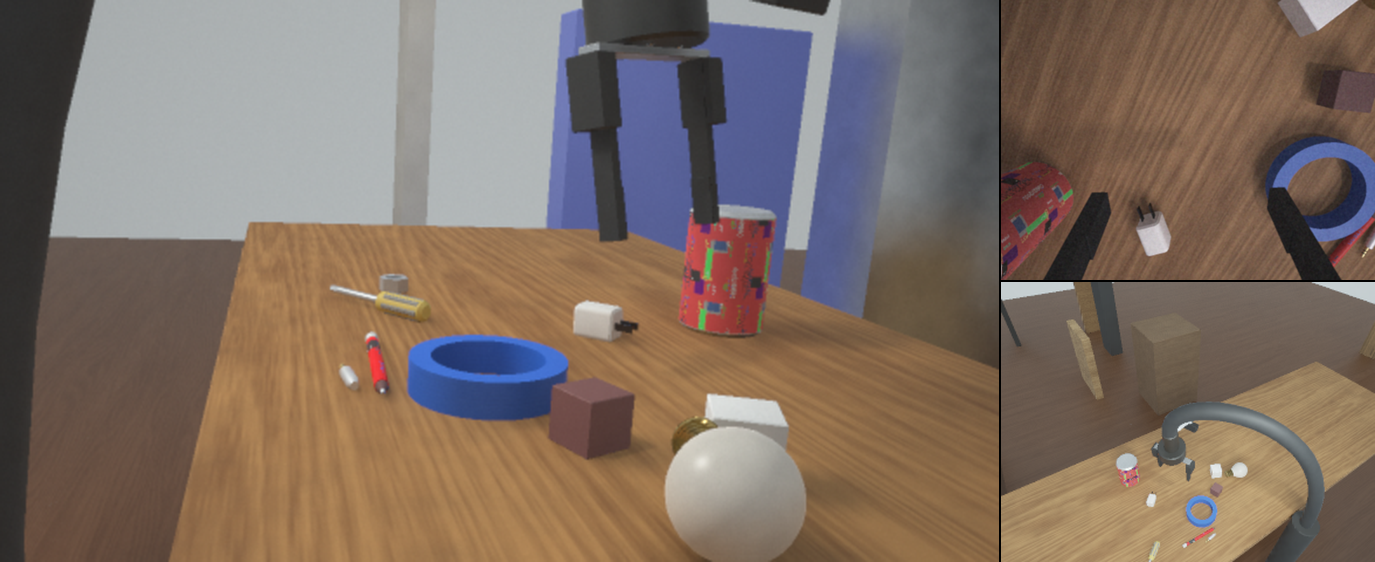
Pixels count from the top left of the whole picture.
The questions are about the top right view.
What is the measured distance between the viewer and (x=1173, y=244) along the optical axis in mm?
290

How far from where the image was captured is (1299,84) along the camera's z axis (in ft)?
0.78

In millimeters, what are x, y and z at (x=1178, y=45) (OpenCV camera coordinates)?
(-9, -89, 235)

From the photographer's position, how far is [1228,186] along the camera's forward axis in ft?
0.88

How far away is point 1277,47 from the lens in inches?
9.08

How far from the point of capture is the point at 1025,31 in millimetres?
239

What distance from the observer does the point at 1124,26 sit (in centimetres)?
23.3

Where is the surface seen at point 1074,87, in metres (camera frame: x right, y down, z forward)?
(-0.112, -0.052, 0.250)

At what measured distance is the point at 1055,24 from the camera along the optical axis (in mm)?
236

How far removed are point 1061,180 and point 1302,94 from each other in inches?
10.14

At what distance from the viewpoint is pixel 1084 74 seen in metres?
0.25

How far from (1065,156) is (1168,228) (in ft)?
0.45

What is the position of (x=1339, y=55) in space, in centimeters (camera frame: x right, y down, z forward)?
(14.2, -7.9, 23.0)

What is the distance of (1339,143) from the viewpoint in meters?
0.23

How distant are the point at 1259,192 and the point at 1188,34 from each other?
0.18 metres
